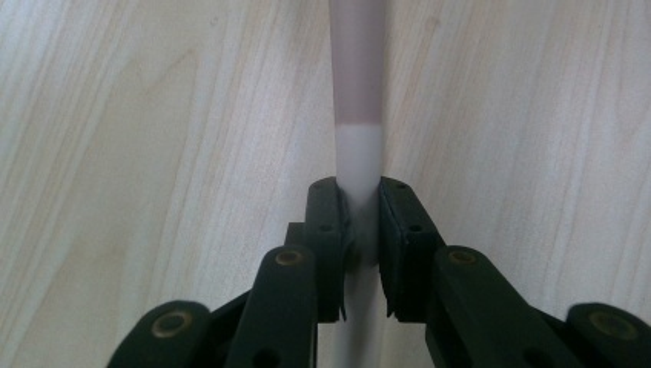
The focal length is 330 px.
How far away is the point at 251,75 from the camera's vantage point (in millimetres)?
130

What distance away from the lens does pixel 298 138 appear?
5.01 inches

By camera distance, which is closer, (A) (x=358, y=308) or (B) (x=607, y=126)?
(A) (x=358, y=308)

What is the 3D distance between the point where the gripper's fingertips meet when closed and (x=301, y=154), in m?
0.030

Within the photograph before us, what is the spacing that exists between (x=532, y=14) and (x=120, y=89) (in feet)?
0.534

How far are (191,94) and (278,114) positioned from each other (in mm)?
36

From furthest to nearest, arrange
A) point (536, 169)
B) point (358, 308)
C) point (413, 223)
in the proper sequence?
point (536, 169) → point (358, 308) → point (413, 223)

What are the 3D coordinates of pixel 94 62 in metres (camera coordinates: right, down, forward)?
(-0.092, -0.049, 0.132)

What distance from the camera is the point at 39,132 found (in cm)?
13.1

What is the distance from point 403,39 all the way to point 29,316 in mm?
179

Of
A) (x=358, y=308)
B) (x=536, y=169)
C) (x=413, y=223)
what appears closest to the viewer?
(x=413, y=223)

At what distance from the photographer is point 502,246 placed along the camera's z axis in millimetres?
121

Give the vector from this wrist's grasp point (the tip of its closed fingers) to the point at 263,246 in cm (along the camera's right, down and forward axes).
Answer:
(-3.3, 1.6, 1.2)

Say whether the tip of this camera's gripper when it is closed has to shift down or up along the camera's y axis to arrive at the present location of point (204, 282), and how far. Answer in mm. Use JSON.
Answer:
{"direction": "down", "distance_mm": 30}

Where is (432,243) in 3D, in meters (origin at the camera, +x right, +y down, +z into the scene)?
(0.023, 0.013, 0.071)

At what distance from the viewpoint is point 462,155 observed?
0.124 meters

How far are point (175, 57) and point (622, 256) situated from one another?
18.4cm

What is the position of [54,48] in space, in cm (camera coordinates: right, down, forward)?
(-10.9, -5.5, 13.3)

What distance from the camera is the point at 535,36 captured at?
4.96 inches

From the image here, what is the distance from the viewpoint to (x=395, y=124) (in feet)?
0.413

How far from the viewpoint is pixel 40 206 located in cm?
13.0

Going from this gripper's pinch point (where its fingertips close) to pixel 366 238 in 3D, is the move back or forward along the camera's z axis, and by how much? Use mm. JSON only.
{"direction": "back", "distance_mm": 18}

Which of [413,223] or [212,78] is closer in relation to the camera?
[413,223]

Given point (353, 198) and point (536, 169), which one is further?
point (536, 169)

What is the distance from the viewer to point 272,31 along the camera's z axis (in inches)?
5.12

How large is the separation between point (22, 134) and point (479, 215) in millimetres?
180
